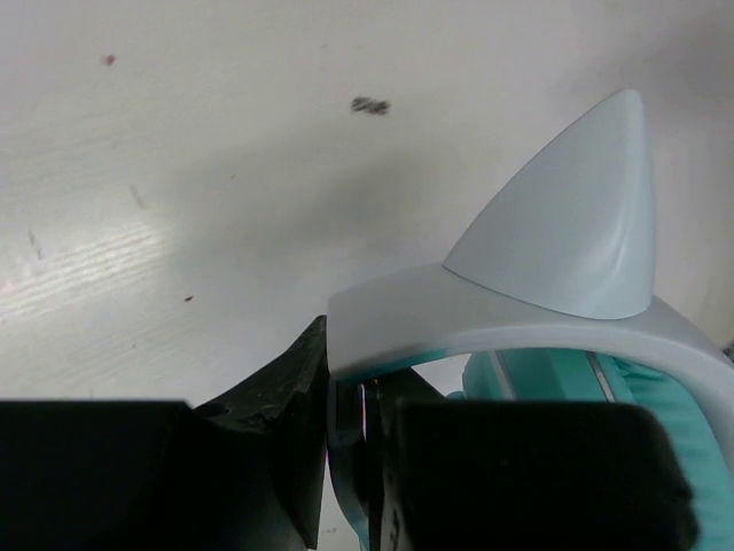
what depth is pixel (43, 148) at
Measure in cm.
about 26.7 centimetres
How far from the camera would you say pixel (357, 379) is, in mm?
about 96 millimetres
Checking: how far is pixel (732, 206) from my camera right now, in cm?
about 51.3 centimetres
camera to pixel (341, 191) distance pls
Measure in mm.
about 339 millimetres
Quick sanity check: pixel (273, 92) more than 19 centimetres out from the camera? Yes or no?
yes
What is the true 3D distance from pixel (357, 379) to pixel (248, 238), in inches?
about 9.5 inches
